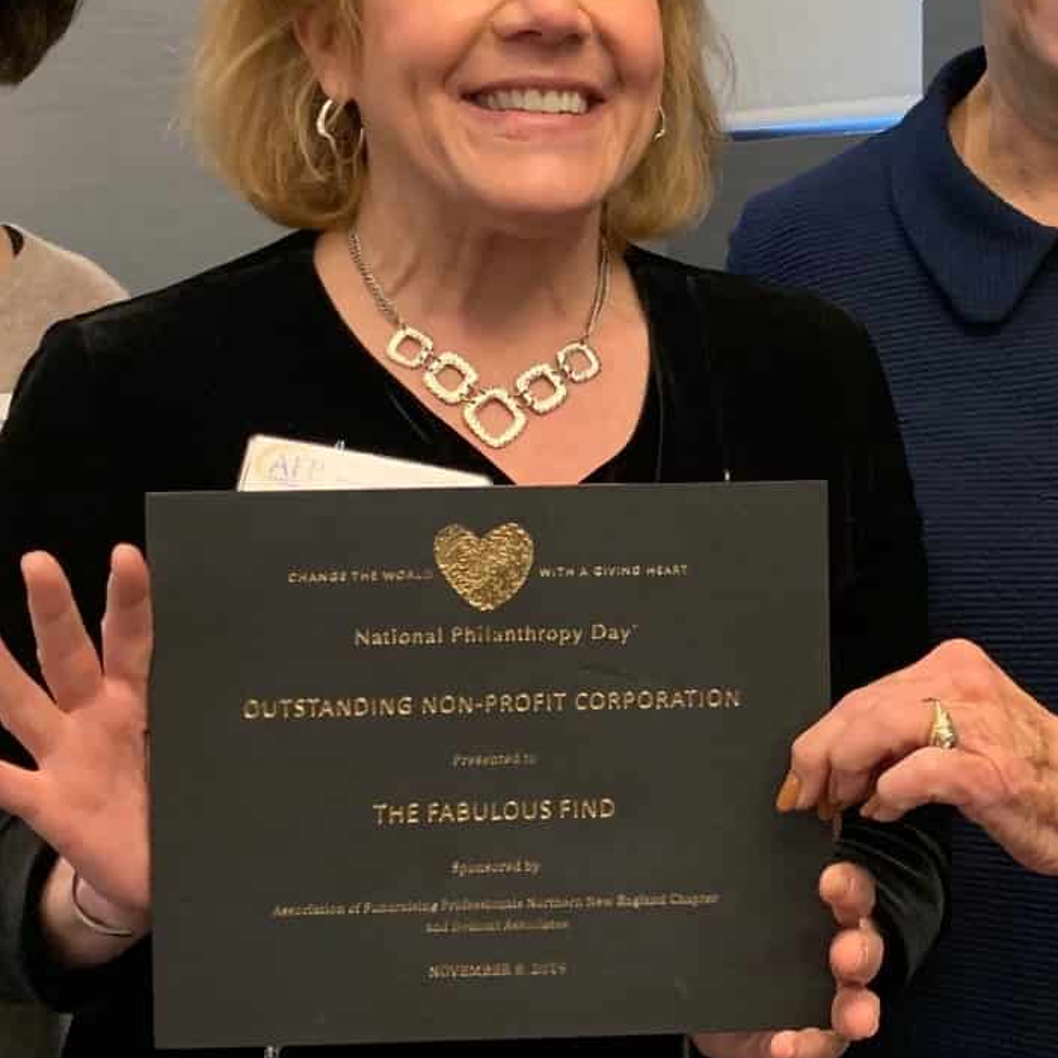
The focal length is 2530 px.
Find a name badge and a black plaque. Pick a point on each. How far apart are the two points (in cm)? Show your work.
Name badge: pixel (337, 470), depth ≈ 110.7 cm
Black plaque: pixel (486, 761), depth ≈ 101.9 cm
Difference in the image plane ≈ 13.8 cm
Depth difference = 110.7 − 101.9 = 8.8 cm
Straight-line distance = √(difference in the image plane² + depth difference²) = √(13.8² + 8.8²) = 16.4 cm
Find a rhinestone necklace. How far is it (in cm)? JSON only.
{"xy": [465, 375], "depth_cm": 115.2}
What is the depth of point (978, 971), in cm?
133.7
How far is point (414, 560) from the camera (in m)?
0.997
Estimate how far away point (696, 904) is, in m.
1.032
